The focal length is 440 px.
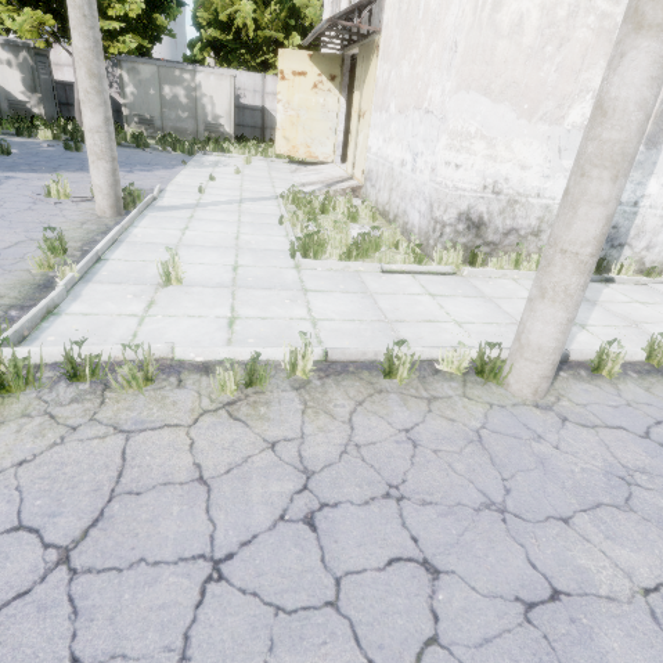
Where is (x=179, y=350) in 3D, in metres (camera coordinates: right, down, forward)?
(-1.50, 0.21, 4.45)

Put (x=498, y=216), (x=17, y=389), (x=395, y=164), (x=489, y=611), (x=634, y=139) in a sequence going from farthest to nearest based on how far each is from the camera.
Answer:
(x=395, y=164) > (x=498, y=216) > (x=17, y=389) > (x=634, y=139) > (x=489, y=611)

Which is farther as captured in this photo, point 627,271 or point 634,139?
point 627,271

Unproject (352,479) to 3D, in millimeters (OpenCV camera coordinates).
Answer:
(162, 1108, 3238)

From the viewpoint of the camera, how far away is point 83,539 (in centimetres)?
263

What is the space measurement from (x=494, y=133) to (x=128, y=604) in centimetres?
823

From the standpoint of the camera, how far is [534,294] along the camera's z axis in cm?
419

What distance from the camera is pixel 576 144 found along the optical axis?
800cm

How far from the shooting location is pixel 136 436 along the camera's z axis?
346cm

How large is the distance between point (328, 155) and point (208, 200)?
29.2 feet

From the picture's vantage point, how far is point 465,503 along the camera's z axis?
123 inches

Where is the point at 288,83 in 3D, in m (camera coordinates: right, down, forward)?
(-1.69, -10.05, 18.68)

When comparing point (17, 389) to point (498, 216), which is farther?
point (498, 216)

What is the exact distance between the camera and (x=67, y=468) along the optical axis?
311 centimetres

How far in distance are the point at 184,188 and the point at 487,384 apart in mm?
10775

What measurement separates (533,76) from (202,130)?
20.7 metres

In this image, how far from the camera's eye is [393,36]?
37.2ft

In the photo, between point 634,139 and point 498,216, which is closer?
point 634,139

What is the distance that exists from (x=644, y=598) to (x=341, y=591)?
186 centimetres

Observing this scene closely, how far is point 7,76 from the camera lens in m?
22.1

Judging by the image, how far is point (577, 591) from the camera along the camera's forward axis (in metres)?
2.55

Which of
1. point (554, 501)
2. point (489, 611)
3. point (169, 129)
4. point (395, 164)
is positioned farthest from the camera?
point (169, 129)

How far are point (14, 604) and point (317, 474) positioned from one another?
184cm
